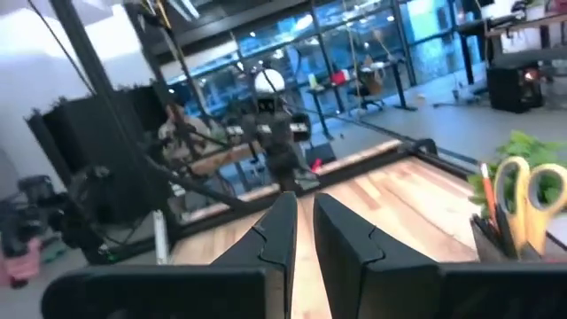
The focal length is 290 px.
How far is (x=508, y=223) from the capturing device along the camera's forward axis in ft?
1.042

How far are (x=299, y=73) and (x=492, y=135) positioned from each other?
2656mm

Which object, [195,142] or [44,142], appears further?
[44,142]

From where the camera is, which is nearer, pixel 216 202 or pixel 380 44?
pixel 216 202

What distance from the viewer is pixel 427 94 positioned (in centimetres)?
453.5

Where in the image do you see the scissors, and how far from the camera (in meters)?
(527, 199), 0.303 meters

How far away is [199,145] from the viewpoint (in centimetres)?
225.5

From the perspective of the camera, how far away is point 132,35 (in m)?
3.469

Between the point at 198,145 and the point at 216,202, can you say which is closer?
the point at 216,202

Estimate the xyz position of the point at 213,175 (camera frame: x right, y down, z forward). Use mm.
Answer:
(-436, 101, 1831)

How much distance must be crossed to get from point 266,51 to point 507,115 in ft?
10.471

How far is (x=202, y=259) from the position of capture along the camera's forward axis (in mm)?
690

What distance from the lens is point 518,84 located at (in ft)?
9.867

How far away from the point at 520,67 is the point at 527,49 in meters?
0.603

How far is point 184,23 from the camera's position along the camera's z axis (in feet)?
13.629

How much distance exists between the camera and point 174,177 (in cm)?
79.6

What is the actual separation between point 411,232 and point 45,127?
137.40 inches

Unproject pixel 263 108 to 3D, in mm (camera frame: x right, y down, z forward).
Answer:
(-43, -113, 645)
